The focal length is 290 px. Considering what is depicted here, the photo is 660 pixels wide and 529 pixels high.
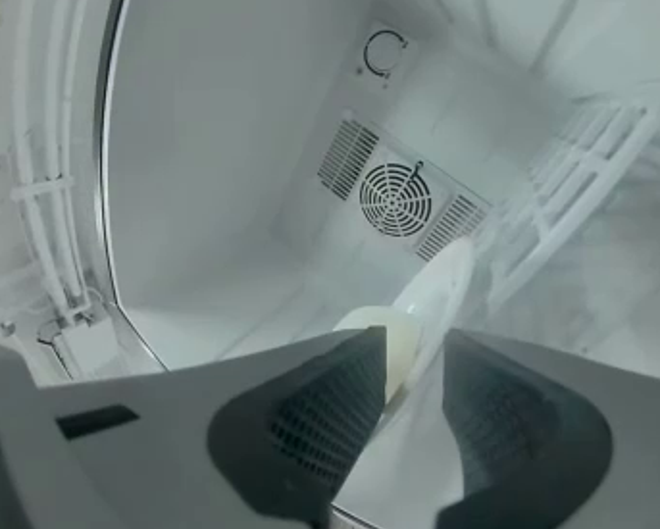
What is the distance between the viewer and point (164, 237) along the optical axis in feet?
0.91

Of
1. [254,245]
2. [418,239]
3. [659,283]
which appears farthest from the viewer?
[254,245]

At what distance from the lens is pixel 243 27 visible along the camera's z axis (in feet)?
0.54

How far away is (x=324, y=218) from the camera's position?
36.2 centimetres

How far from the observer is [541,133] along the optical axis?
18.7cm

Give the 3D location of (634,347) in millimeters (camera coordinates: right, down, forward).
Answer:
(235, 89, 161)

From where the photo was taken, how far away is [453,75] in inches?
8.07

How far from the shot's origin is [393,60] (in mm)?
226

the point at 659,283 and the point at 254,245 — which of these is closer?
the point at 659,283

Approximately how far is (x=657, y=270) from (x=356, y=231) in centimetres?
31.7

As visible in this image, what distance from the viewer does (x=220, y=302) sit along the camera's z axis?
34.4 cm

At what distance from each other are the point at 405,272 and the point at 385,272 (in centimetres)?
2.4

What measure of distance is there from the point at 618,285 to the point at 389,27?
345 mm

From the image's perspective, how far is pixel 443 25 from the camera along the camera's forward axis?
0.18 metres

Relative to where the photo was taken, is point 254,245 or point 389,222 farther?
point 254,245

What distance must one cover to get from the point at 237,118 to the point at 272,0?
0.331 ft

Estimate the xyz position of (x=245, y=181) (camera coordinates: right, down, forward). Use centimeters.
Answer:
(-9.2, -8.4, 30.8)

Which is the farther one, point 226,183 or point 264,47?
point 226,183

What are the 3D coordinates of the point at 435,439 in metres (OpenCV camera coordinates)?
(0.108, 0.209, 0.316)

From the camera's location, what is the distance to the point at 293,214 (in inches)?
15.22

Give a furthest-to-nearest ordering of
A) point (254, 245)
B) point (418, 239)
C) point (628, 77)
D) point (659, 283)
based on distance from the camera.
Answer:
point (254, 245) → point (418, 239) → point (659, 283) → point (628, 77)

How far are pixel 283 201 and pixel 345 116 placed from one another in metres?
0.14

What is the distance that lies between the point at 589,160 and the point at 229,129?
260mm
